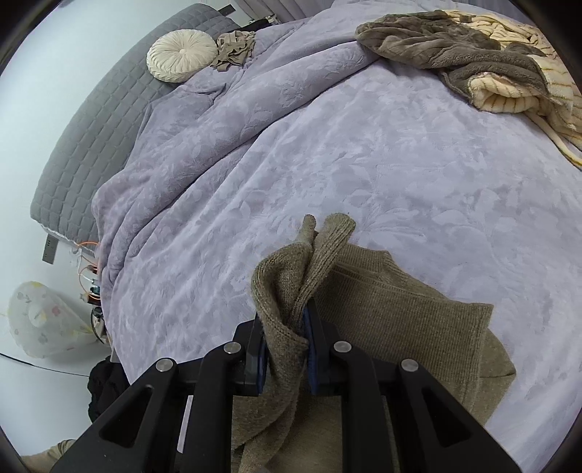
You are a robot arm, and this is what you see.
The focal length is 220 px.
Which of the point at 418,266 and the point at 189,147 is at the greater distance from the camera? the point at 189,147
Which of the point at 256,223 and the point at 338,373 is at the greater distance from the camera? the point at 256,223
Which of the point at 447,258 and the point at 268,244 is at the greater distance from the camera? the point at 268,244
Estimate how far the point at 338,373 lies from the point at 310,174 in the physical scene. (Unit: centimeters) 26.8 centimetres
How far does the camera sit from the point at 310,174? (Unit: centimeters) 29.4 centimetres
